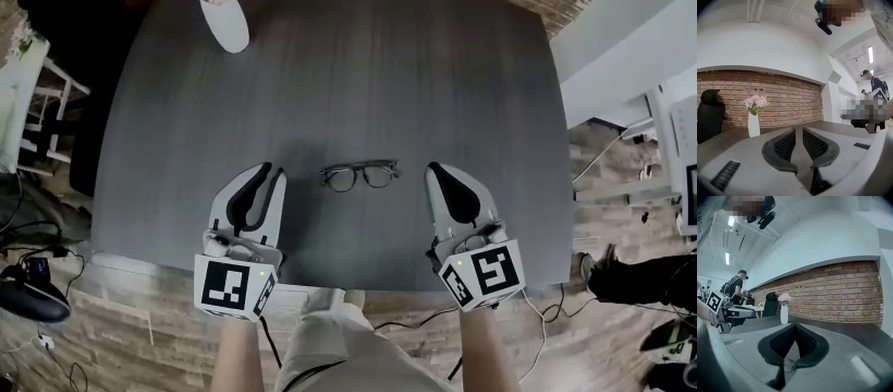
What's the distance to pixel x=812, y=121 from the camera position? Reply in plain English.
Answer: I'd estimate 91.4 centimeters.
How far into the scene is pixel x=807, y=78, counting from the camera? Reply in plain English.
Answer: It's about 89.9 centimeters away.
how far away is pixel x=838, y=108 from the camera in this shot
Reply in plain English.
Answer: The camera is 101.1 centimeters from pixel x=838, y=108.
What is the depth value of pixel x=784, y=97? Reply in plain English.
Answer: That's 78.5 centimeters.
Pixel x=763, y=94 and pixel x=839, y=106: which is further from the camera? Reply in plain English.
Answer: I'd go with pixel x=839, y=106.
